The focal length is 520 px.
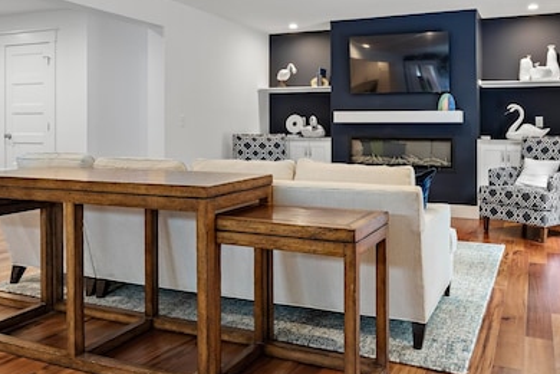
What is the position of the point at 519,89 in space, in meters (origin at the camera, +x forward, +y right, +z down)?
(6.05, 2.91, -1.18)

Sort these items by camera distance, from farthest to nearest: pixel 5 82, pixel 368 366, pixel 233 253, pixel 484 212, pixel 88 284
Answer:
pixel 5 82 → pixel 484 212 → pixel 88 284 → pixel 233 253 → pixel 368 366

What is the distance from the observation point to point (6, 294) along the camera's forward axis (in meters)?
3.29

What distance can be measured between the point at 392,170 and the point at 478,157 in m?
3.74

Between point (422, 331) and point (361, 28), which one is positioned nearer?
point (422, 331)

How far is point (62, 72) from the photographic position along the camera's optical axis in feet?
21.0

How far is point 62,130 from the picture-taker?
643 centimetres

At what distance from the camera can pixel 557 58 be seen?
228 inches

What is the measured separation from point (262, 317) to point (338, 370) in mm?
412

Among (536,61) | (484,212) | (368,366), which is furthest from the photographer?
(536,61)

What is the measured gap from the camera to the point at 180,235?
2783 millimetres

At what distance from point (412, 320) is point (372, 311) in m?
0.19

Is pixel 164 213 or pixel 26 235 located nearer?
pixel 164 213

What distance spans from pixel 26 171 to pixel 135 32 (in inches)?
179

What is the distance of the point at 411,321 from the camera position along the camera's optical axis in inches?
92.7

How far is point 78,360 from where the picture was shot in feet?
7.50

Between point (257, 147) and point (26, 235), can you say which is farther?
point (257, 147)

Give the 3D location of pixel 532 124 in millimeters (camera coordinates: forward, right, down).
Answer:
(5958, 3028, -751)

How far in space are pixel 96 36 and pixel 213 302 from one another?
5.16 meters

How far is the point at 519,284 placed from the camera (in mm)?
3262

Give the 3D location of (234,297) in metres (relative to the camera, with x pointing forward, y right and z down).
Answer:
(2.76, -0.23, 0.57)

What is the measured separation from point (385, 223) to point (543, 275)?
2.05 meters

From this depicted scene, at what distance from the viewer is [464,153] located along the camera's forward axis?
5943mm
